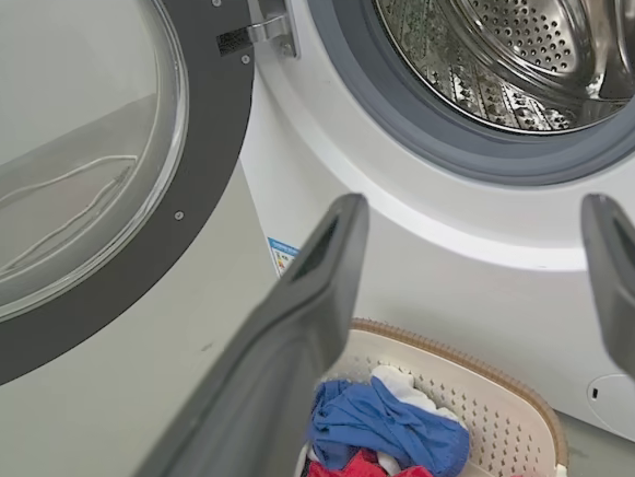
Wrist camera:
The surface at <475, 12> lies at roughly 29.6 inches from the camera.
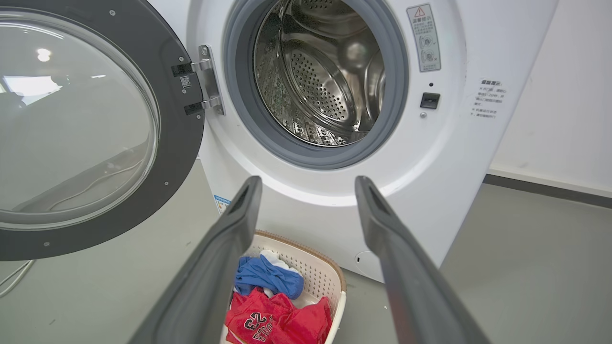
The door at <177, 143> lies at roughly 18.2 inches from the camera.
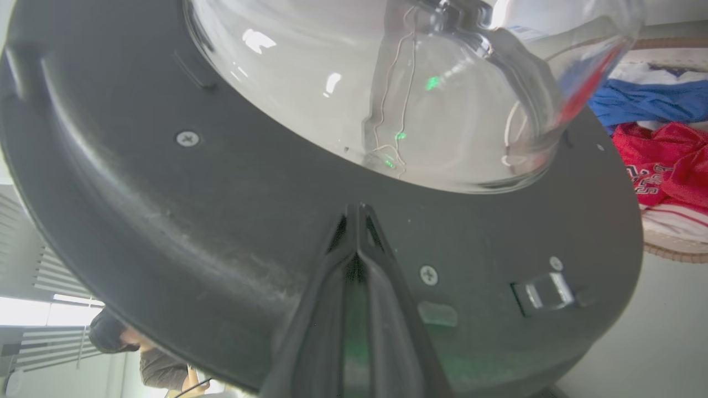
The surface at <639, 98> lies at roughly 14.3 inches from the camera.
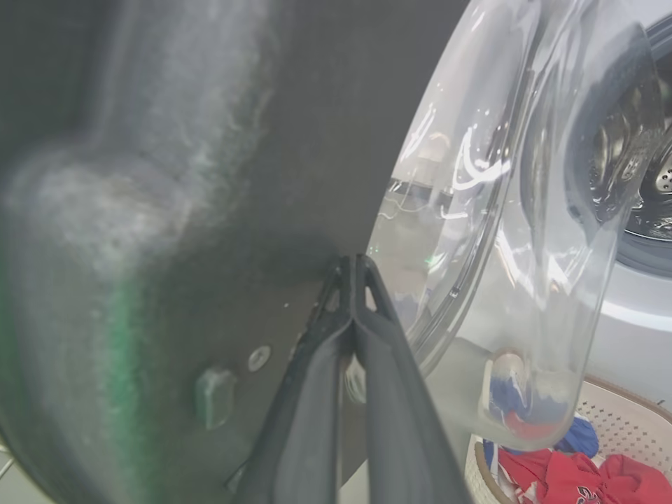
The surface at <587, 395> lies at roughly 19.6 inches from the camera.
